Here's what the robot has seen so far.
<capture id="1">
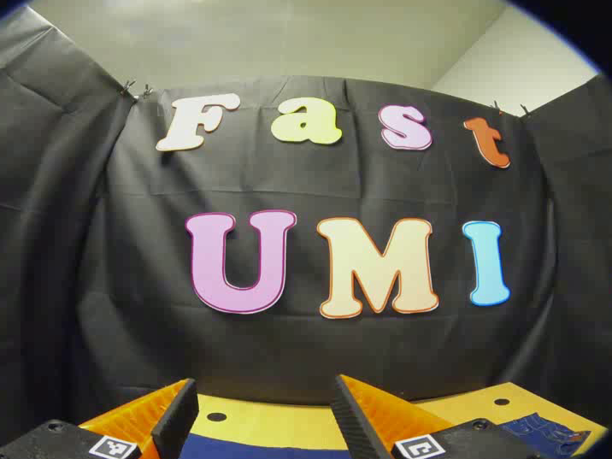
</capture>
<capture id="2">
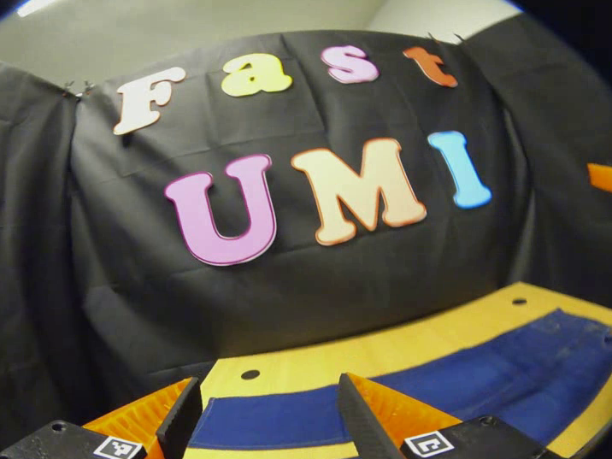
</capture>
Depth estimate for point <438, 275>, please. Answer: 73.2 cm
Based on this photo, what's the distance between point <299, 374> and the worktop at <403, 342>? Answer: 27.9 cm
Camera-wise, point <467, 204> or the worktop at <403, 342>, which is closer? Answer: the worktop at <403, 342>
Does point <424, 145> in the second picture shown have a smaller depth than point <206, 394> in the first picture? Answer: no
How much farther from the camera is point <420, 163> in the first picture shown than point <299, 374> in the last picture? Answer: 26.9 cm
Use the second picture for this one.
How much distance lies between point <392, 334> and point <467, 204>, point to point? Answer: 51.7 cm
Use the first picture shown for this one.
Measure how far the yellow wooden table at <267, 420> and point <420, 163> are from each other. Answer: 96.0 cm
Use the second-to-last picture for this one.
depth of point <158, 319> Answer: 64.0 cm
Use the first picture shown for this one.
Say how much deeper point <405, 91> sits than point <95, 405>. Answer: 43.2 cm
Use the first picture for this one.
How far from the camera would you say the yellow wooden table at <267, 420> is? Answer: 51.1 cm
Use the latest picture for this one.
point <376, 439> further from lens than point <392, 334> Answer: no
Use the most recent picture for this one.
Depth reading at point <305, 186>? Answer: 72.2 cm
